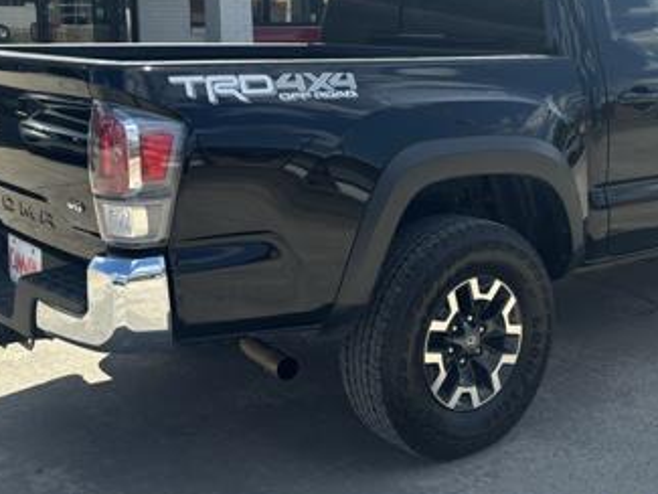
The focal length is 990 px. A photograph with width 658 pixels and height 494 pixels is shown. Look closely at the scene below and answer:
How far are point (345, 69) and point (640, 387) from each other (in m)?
1.99

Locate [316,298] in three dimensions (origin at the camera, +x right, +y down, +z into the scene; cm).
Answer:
(-3, 16, 317)

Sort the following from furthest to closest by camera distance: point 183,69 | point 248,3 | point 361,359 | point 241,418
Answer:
point 248,3 > point 241,418 > point 361,359 > point 183,69

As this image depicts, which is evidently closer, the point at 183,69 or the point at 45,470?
the point at 183,69

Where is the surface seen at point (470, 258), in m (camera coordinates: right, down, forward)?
(0.50, 0.04, 3.42)

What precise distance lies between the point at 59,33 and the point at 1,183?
36.2ft

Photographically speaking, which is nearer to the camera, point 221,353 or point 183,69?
point 183,69

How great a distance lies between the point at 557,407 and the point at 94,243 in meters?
1.99

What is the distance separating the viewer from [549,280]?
12.6 feet

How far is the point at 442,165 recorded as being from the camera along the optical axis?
3331 mm

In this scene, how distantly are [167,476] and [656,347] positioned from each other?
7.74 ft

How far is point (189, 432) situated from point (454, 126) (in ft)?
5.16

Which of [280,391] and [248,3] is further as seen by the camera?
[248,3]

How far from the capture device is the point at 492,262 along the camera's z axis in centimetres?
350

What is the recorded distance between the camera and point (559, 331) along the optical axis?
16.0 ft

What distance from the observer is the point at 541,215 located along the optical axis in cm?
389

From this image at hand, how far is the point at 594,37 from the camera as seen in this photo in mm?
3861

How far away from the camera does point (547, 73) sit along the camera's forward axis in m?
3.68

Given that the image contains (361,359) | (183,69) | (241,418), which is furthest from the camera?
(241,418)

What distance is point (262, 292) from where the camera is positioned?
121 inches

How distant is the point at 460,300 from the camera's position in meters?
3.51

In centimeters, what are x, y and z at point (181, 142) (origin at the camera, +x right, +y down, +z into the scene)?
(-41, -30, 282)

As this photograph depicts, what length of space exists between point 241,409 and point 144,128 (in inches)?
65.4
